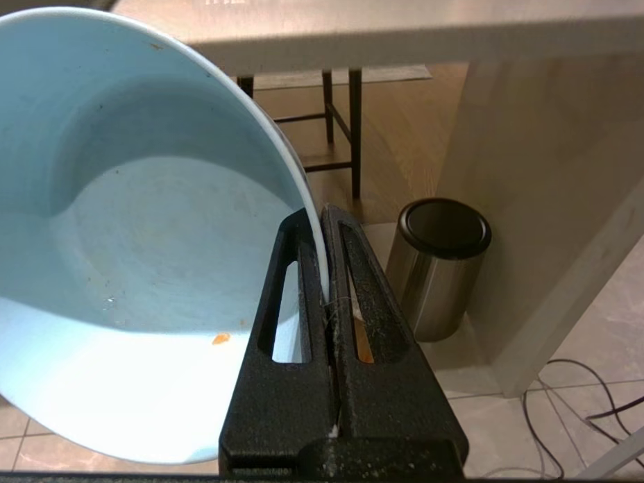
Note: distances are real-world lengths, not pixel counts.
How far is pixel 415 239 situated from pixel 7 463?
1016 mm

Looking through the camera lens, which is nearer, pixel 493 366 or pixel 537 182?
pixel 537 182

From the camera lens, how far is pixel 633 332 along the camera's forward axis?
4.078ft

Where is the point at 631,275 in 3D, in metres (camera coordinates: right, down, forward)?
(0.901, 0.099, 1.383)

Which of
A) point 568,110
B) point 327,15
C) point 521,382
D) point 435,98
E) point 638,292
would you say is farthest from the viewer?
point 435,98

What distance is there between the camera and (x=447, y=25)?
0.45 meters

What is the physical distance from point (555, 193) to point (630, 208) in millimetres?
151

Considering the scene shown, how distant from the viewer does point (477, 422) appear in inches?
41.12

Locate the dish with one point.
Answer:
(99, 224)

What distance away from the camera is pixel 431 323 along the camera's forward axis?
1.13 metres

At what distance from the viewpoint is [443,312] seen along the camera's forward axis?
1108 mm

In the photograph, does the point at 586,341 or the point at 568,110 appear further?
the point at 586,341

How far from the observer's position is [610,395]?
111.0 cm

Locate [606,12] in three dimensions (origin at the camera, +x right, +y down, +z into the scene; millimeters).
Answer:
(295, -239, 490)

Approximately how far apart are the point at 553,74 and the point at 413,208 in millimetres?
391

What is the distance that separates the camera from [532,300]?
3.116 ft

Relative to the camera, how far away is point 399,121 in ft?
6.73

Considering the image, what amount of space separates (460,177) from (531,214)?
12.22 inches
